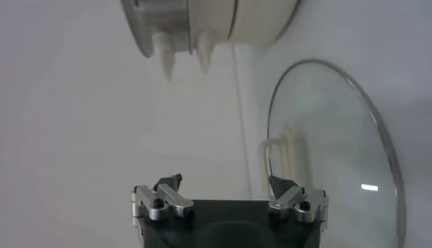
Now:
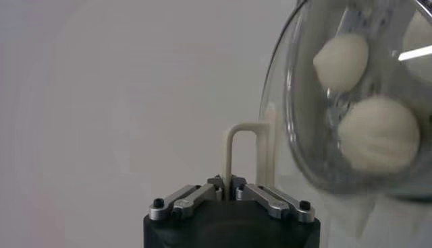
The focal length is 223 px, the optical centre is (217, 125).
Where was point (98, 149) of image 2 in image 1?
[20, 123]
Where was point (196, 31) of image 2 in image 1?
[95, 9]
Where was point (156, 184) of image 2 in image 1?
[82, 145]
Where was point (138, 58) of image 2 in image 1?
[47, 39]
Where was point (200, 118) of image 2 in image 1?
[112, 80]
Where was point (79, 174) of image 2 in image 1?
[4, 150]
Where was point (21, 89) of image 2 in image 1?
out of view
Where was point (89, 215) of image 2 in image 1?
[20, 187]
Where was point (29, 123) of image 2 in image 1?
out of view
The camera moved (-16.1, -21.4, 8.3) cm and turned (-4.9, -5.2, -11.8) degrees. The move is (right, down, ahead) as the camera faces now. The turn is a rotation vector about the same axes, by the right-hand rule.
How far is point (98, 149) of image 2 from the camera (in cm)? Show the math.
Match in image 1: (20, 123)
Lens distortion: small
With the camera's turn undone = (20, 123) rotated by (4.9, 5.2, 11.8) degrees = (57, 69)
Shift in y = 69 - 149 = -80 px
Pixels from centre = 69 - 125 = -56 px
Depth = (focal length * move down - pixels from centre * move ahead) / shift = (223 * (-21.4) - (-56) * 8.3) / (-80) = (-4772.2 - (-464.8)) / (-80) = -4307.4 / (-80) = 53.8 cm
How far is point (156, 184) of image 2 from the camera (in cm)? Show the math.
Match in image 1: (82, 145)
Lens distortion: small
With the camera's turn undone = (82, 145) rotated by (4.9, 5.2, 11.8) degrees = (109, 101)
Shift in y = 101 - 184 = -83 px
Pixels from centre = 101 - 125 = -24 px
Depth = (focal length * move down - pixels from centre * move ahead) / shift = (223 * (-21.4) - (-24) * 8.3) / (-83) = (-4772.2 - (-199.2)) / (-83) = -4573 / (-83) = 55.1 cm
